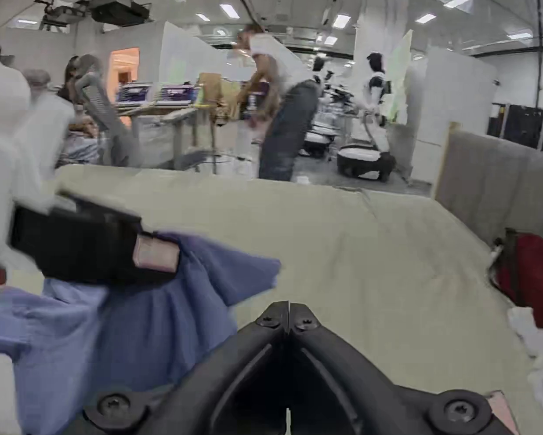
The distance from the camera to pixel (164, 108) is 1676 millimeters.
The camera is separated from pixel (333, 266) by 558 millimeters.
Looking through the camera, pixel (470, 307) is about 407 millimeters away.
Pixel (248, 217) sits 753 millimeters from the camera.
